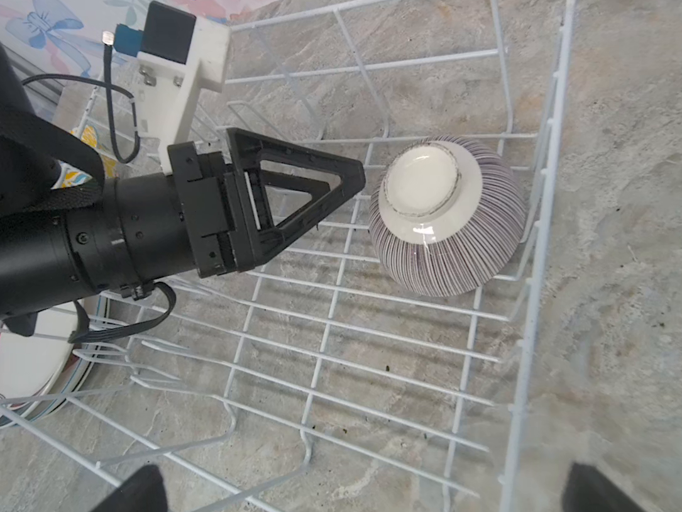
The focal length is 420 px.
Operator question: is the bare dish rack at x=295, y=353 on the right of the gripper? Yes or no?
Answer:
no
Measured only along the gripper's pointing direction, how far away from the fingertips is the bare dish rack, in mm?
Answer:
226
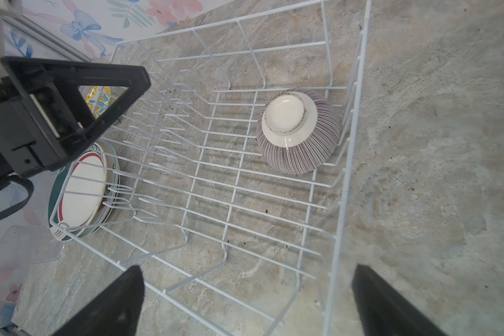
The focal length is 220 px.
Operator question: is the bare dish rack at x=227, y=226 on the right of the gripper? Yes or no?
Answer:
no
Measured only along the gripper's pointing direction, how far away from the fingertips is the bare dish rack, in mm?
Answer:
185
